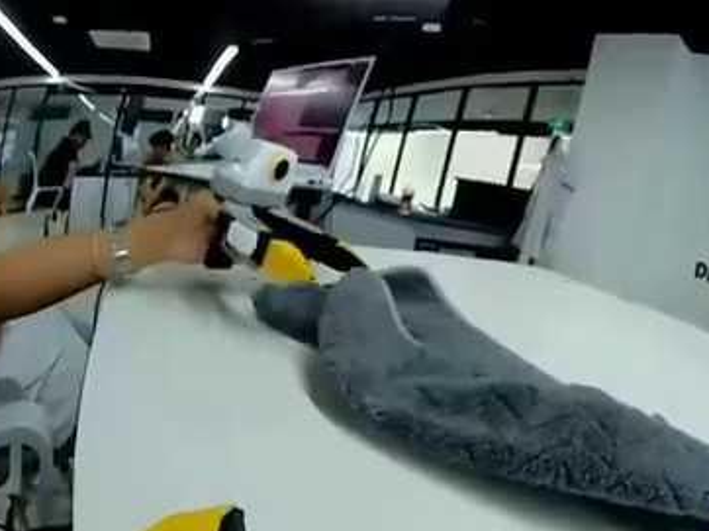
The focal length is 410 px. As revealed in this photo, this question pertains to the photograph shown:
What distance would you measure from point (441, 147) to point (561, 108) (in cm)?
176.6

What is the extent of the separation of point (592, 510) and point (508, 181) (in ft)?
14.54

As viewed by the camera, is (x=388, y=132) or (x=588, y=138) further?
(x=388, y=132)

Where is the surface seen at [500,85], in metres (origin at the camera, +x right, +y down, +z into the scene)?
(1.551, -2.174, 4.350)

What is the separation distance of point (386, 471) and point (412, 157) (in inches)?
224.29

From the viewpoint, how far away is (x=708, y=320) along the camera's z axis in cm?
190.8

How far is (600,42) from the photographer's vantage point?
8.411 feet

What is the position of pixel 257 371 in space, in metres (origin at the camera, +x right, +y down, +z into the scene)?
(-0.071, 0.071, 0.283)

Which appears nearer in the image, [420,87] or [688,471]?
[688,471]

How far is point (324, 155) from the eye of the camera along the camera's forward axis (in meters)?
0.75

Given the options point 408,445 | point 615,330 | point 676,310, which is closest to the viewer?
point 408,445

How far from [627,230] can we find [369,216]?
1820 mm

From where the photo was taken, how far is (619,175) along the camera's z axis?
8.116 feet

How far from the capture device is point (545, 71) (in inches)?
145.39

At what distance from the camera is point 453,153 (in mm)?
4942

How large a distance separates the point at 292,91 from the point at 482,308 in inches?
24.69

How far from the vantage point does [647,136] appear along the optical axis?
7.548 ft

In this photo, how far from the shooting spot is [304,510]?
0.510 ft

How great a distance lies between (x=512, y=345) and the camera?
0.41 meters

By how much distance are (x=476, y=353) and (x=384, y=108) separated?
20.818 ft

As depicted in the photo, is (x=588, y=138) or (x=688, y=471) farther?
(x=588, y=138)

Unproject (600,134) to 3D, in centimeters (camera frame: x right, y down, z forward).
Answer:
(172.7, -105.3, 258.9)

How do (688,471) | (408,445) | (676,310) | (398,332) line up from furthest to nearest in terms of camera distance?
(676,310), (398,332), (408,445), (688,471)
